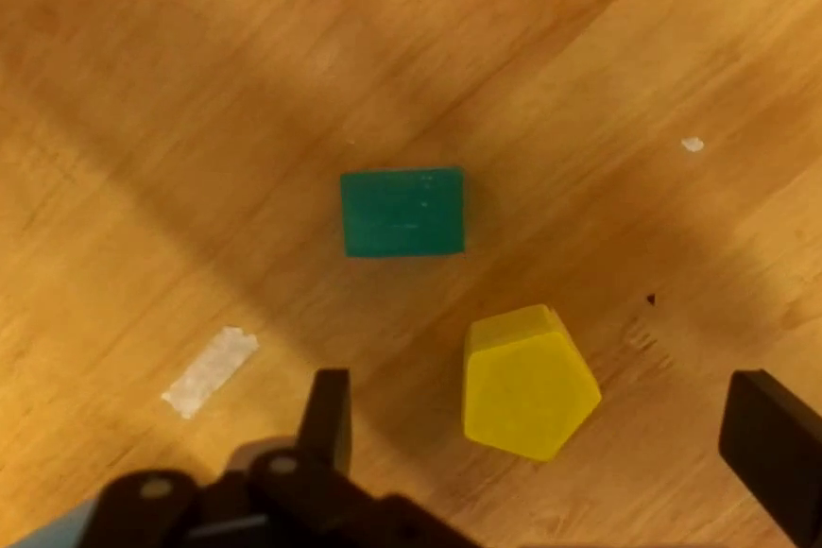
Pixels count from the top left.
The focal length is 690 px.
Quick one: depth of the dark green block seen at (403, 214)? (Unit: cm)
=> 19.2 cm
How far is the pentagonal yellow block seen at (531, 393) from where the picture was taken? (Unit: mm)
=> 194 mm
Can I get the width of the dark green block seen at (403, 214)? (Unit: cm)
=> 2.3 cm
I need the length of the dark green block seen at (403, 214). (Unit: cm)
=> 3.3 cm
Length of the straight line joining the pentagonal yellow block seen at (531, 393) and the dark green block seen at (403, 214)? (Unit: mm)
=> 61 mm
